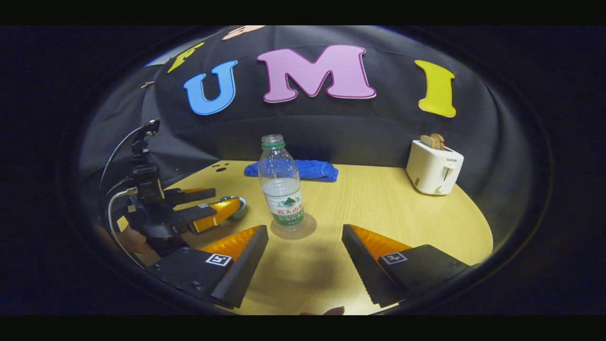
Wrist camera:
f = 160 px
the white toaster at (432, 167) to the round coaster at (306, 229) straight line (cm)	38
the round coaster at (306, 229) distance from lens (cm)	30
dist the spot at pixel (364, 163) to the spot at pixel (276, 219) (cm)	45
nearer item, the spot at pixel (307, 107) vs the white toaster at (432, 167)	white toaster at (432, 167)
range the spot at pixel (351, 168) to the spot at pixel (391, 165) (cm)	17
